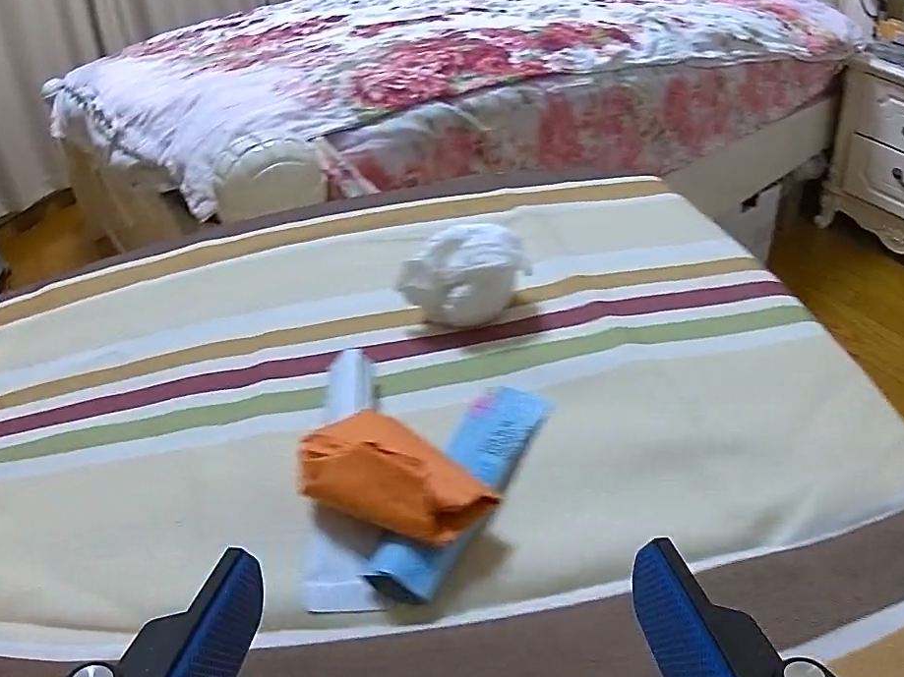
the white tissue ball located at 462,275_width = 4.6cm
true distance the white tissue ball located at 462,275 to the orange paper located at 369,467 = 9.2cm
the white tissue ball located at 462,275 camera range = 21.7cm
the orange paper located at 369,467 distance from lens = 15.5cm
